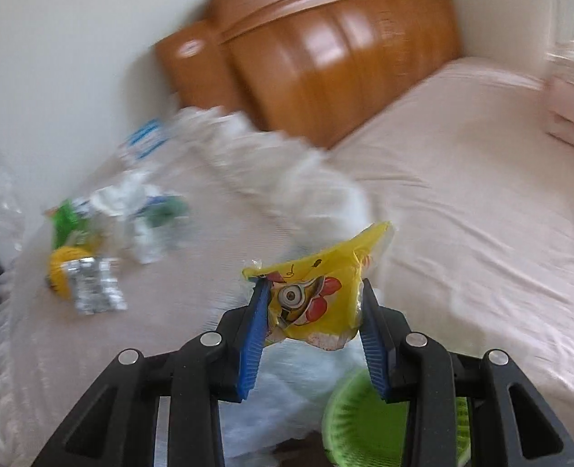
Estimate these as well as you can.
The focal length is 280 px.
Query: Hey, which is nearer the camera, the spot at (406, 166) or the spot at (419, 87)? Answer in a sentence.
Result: The spot at (406, 166) sits closer.
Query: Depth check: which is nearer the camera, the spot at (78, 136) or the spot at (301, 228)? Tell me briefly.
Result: The spot at (301, 228).
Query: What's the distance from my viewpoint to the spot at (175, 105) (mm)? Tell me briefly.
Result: Approximately 589 mm.
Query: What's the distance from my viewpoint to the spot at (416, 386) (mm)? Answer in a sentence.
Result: The camera is 60 mm from the spot at (416, 386).
